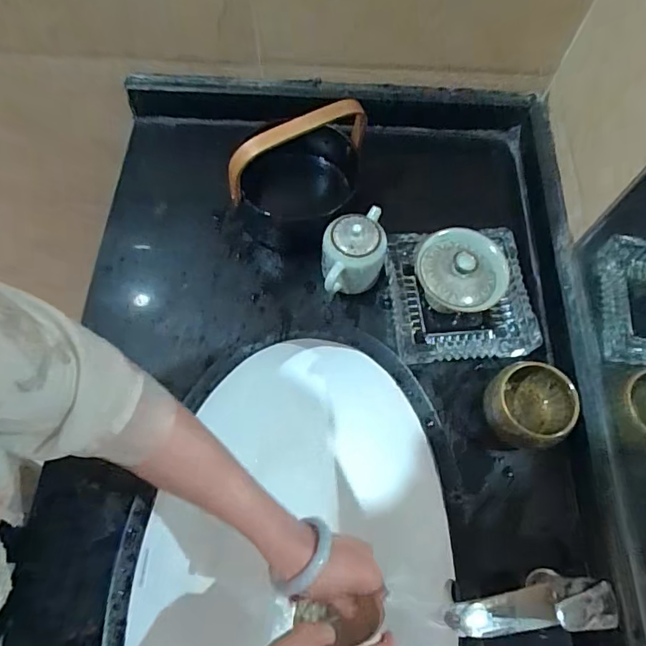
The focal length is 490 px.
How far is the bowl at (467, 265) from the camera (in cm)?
53.9
